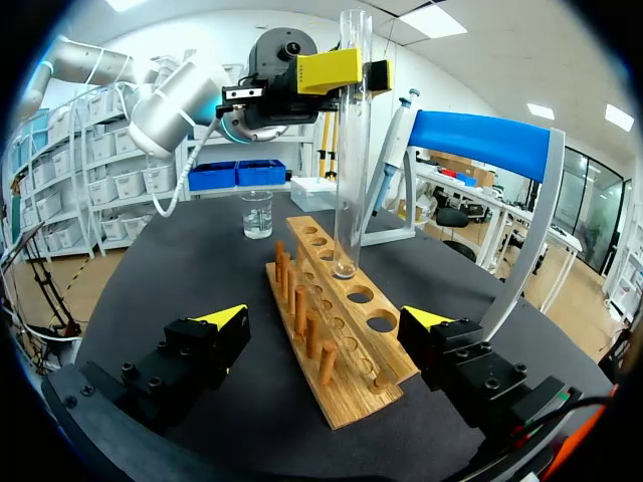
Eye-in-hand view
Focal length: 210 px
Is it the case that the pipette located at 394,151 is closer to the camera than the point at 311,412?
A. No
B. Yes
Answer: A
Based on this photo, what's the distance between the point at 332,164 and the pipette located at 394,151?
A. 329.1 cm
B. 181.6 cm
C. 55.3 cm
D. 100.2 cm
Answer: B
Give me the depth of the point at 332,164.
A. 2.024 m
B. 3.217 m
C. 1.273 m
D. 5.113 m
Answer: A
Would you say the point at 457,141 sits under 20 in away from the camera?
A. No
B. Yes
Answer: B
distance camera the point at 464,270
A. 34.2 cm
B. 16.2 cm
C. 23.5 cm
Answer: A
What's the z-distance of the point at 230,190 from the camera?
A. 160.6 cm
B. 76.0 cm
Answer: A
